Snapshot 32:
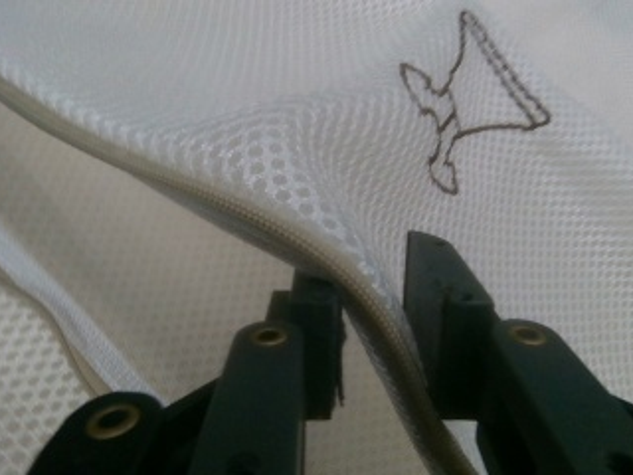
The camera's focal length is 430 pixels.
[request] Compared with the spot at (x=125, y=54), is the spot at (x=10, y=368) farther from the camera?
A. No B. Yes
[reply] A
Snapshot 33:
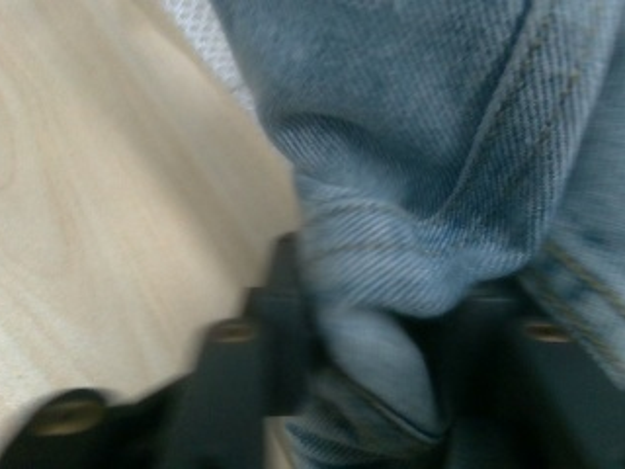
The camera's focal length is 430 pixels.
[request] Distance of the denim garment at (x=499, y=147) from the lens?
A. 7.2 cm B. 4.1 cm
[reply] A
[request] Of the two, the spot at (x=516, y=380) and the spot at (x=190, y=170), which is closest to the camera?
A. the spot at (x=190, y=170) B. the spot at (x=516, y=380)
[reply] B
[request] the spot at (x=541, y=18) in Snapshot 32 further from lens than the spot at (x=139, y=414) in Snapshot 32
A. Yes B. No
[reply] A
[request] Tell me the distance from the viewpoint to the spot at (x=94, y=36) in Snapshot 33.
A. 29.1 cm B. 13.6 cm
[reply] B
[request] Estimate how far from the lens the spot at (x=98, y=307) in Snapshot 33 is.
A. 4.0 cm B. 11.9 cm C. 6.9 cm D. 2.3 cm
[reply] B
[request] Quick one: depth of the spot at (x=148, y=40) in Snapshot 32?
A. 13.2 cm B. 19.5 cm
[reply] B
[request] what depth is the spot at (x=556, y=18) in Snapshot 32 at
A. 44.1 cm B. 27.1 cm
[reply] B
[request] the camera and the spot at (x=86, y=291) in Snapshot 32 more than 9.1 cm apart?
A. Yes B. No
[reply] A
